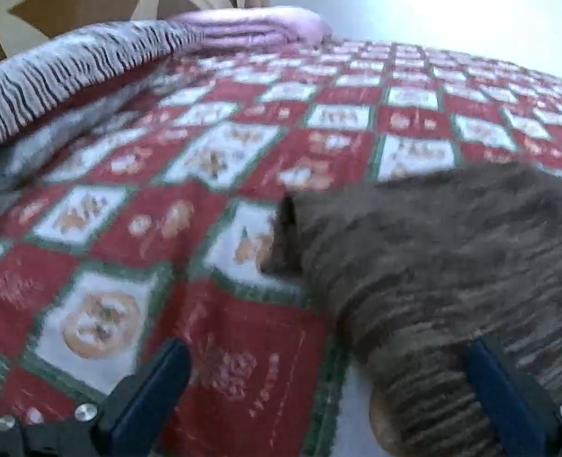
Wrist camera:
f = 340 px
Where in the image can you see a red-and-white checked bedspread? [238, 158]
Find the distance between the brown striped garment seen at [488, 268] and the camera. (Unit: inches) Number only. 5.2
